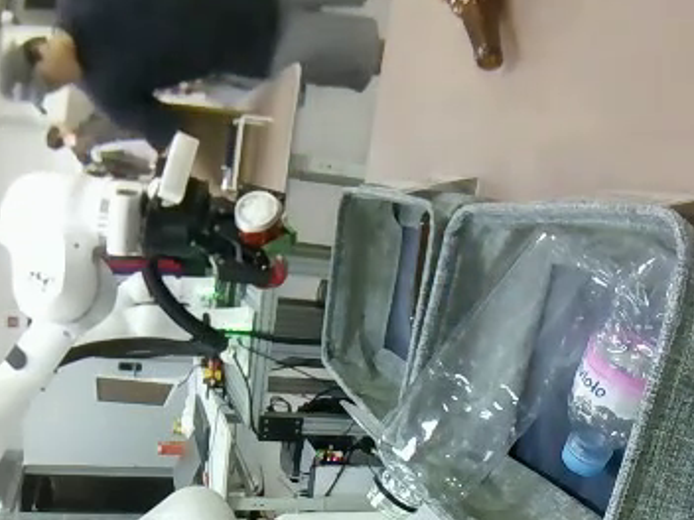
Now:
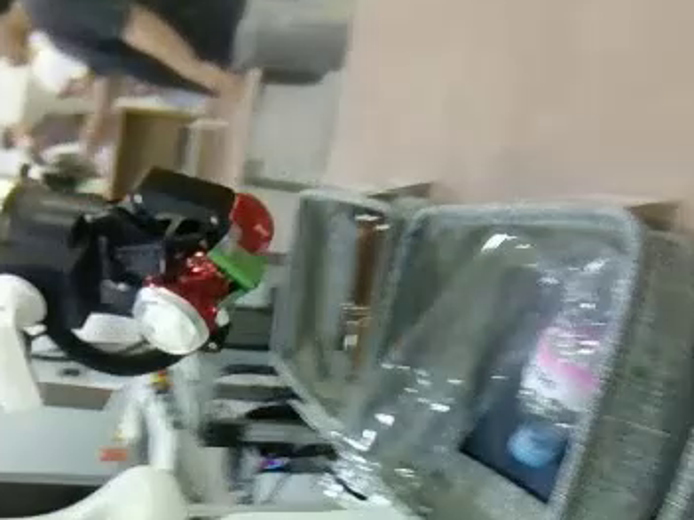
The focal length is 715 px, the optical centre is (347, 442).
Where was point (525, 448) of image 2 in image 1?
[575, 456]
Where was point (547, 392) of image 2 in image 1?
[596, 400]
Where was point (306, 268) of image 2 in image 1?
[351, 265]
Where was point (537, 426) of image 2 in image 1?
[587, 435]
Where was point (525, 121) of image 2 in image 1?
[568, 111]
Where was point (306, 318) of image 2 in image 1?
[352, 316]
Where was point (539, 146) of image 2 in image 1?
[583, 138]
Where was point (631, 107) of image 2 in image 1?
[677, 95]
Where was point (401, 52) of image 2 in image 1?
[440, 41]
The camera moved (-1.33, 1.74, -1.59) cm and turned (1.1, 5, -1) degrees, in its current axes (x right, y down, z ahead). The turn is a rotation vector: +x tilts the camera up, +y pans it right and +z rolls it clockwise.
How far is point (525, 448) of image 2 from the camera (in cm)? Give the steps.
Same point in image 1: (575, 456)
Lens distortion: too large to triangulate
Depth by eye ≈ 50.7 cm
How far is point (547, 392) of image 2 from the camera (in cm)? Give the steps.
Same point in image 1: (596, 400)
Lens distortion: too large to triangulate
Depth by eye ≈ 46.0 cm
